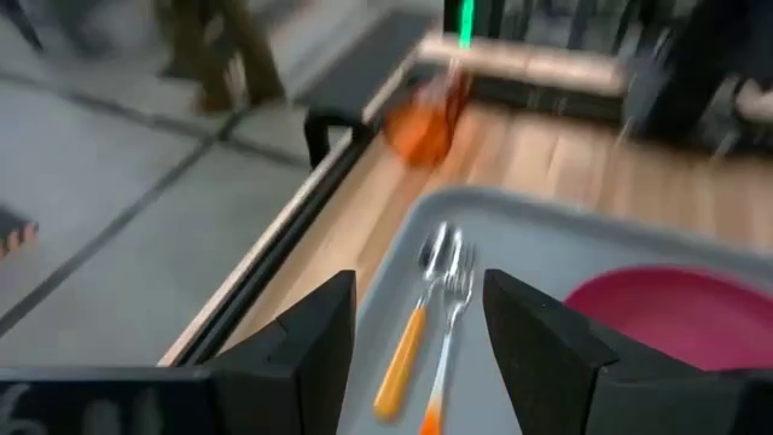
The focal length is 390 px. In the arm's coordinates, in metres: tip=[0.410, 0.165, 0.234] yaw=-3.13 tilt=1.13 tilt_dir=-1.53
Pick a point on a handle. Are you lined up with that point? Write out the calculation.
Handle: pixel (388, 402)
Spot straight below the gripper: below the image
Offset right in the image ≈ -0.028 m
Offset up in the image ≈ 0.051 m
Image right, in the arm's axes = (cos(yaw), sin(yaw)) = (cos(-3.13), sin(-3.13)) = (-1.000, -0.012)
Image up, in the arm's axes = (-sin(yaw), cos(yaw)) = (0.012, -1.000)
Move = offset right * image right + offset up * image up = -0.028 * (-1.000, -0.012) + 0.051 * (0.012, -1.000) = (0.029, -0.051) m
New position = tip + move = (0.410, 0.165) + (0.029, -0.051) = (0.439, 0.114) m
Distance to move = sqrt(0.029^2 + (-0.051)^2) = 0.059 m
Lined up (within 0.02 m)? 0.059 >= 0.02, so no
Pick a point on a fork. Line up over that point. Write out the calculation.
Fork: pixel (460, 278)
Spot straight below the gripper: below the image
Offset right in the image ≈ 0.042 m
Offset up in the image ≈ 0.160 m
Image right, in the arm's axes = (cos(yaw), sin(yaw)) = (cos(-3.13), sin(-3.13)) = (-1.000, -0.012)
Image up, in the arm's axes = (-sin(yaw), cos(yaw)) = (0.012, -1.000)
Move = offset right * image right + offset up * image up = 0.042 * (-1.000, -0.012) + 0.160 * (0.012, -1.000) = (-0.040, -0.161) m
New position = tip + move = (0.410, 0.165) + (-0.040, -0.161) = (0.370, 0.004) m
Distance to move = sqrt((-0.040)^2 + (-0.161)^2) = 0.166 m
Lined up before moving (within 0.02 m)? 0.166 >= 0.02, so no
